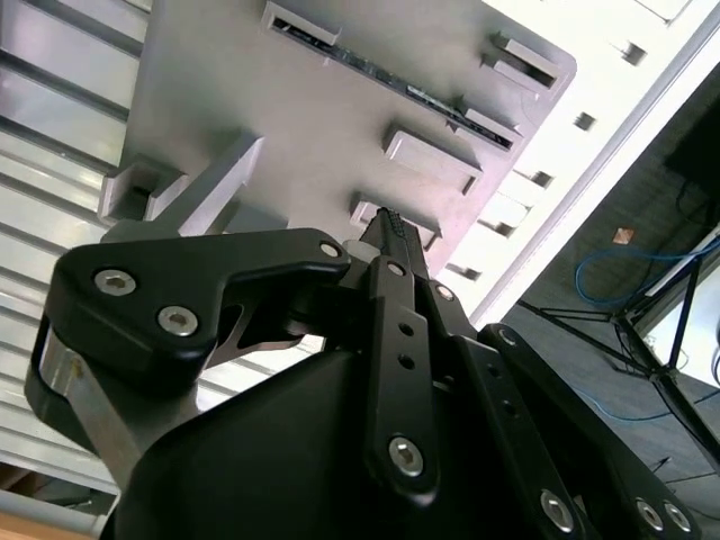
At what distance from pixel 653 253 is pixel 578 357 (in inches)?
16.11

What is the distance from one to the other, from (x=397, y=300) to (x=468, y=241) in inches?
8.10

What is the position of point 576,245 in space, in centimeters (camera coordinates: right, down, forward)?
(61.0, -5.8, 124.2)

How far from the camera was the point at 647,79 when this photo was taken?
24.3cm

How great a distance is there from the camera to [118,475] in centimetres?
7.0

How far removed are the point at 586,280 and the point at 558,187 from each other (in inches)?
45.63

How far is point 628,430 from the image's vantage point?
64.65 inches

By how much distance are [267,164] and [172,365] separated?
0.22m

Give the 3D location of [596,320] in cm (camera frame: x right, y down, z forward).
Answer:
(66.1, 14.9, 122.9)

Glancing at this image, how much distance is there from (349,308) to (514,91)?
0.19 metres

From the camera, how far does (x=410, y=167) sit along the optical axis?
10.18 inches

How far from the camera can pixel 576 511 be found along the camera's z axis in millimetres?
69

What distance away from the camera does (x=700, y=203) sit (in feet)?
3.80

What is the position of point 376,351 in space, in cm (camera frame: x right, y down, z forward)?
(0.3, 1.6, 8.5)

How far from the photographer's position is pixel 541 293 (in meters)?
1.33

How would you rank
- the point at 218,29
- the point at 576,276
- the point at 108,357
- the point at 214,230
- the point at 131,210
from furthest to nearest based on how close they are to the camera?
the point at 576,276
the point at 214,230
the point at 131,210
the point at 218,29
the point at 108,357

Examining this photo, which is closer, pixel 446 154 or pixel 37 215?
pixel 446 154

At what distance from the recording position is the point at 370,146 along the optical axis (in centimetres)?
26.3

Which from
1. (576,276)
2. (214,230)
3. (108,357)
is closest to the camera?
(108,357)

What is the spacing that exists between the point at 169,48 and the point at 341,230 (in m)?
0.14

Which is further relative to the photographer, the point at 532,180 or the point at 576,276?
the point at 576,276

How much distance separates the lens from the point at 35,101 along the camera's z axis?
0.26 m

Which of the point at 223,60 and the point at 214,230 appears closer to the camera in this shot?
the point at 223,60
